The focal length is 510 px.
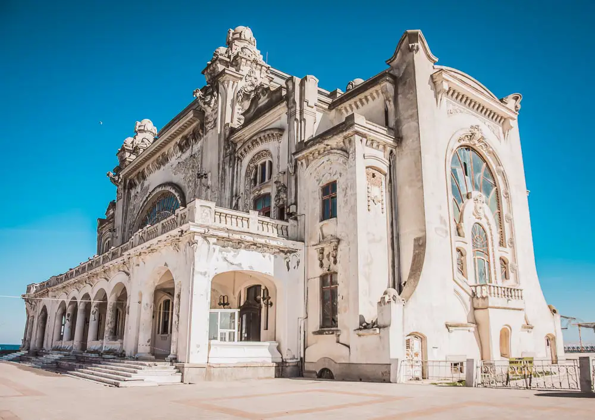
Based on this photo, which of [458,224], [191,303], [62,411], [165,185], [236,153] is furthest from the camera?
[165,185]

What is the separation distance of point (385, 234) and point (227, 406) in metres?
11.8

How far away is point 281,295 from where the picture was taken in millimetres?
21781

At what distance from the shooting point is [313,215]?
22.5m

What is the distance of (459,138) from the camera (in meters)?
24.5

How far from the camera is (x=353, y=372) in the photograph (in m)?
18.8

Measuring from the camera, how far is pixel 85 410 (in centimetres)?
1038

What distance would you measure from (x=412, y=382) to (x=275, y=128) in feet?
46.8

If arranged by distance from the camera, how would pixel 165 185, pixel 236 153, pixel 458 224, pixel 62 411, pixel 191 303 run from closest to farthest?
1. pixel 62 411
2. pixel 191 303
3. pixel 458 224
4. pixel 236 153
5. pixel 165 185

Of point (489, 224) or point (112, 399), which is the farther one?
point (489, 224)

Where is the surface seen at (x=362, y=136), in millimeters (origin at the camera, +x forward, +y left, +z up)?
(21125, -2724, 3072)

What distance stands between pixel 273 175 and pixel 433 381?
12706 mm

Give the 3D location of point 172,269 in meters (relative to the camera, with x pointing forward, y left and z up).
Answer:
(20.98, 5.18, -2.48)

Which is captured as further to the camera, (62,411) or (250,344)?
(250,344)

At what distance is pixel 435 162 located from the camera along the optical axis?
22.1 m

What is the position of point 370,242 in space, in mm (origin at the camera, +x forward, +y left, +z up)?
(20406, -2968, -1310)

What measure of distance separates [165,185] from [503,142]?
75.8 ft

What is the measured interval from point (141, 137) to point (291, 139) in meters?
27.0

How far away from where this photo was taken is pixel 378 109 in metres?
23.9

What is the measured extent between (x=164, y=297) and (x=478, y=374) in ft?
59.7

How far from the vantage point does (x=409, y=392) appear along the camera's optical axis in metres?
13.7

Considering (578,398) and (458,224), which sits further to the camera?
(458,224)

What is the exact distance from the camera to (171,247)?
2133 cm
